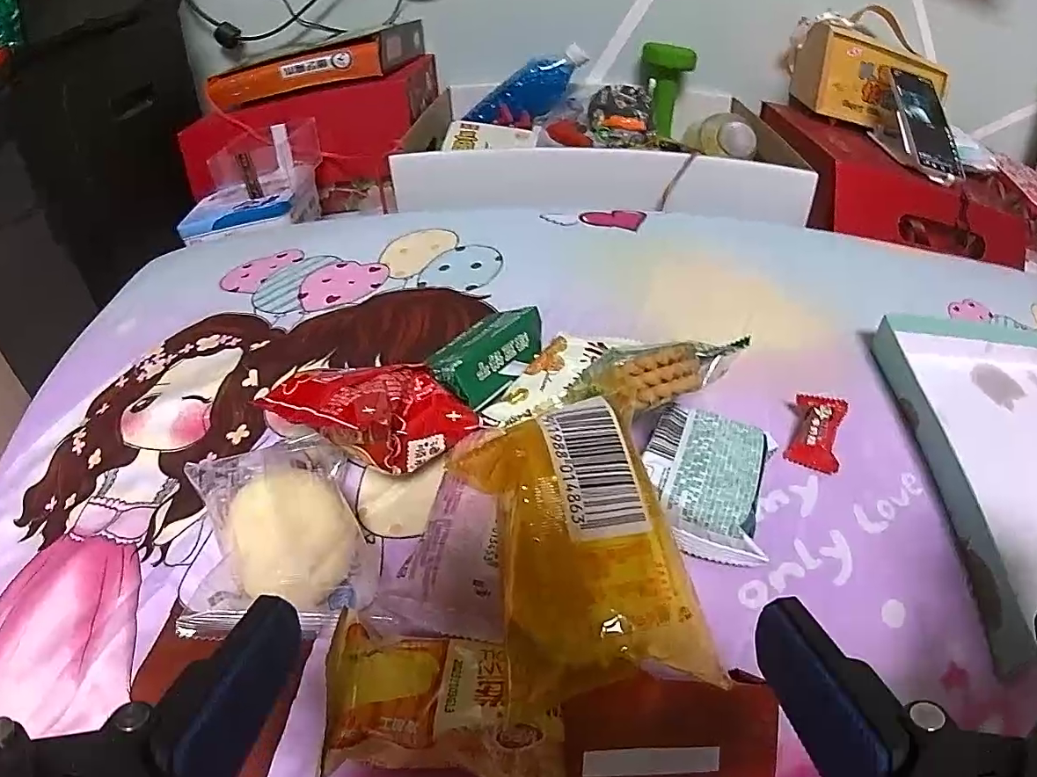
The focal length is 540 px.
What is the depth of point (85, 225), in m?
0.409
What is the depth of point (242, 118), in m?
0.487
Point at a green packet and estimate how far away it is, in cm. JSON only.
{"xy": [475, 364], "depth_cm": 24.7}
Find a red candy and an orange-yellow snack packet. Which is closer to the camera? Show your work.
Red candy: pixel (813, 447), depth ≈ 23.9 cm
Orange-yellow snack packet: pixel (597, 590), depth ≈ 13.7 cm
Depths: 13.7 < 23.9
Answer: orange-yellow snack packet
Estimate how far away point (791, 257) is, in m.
0.375
